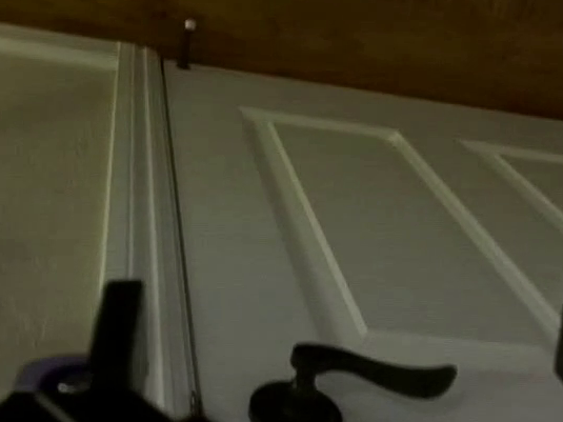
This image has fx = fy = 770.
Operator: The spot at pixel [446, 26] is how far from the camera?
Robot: roughly 99.7 centimeters
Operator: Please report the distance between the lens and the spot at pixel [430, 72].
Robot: roughly 101.6 centimeters
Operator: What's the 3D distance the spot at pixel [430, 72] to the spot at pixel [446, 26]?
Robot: roughly 5.8 centimeters
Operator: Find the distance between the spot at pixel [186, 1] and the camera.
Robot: roughly 92.8 centimeters
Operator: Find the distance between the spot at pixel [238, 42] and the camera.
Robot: roughly 95.9 centimeters
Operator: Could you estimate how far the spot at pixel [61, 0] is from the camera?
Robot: roughly 90.4 centimeters
